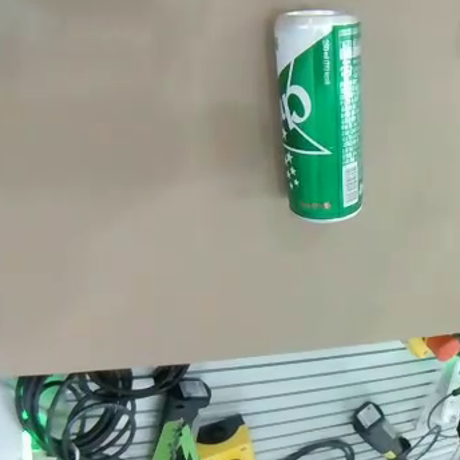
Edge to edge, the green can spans 5.0 centimeters.
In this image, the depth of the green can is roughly 27.8 centimeters.
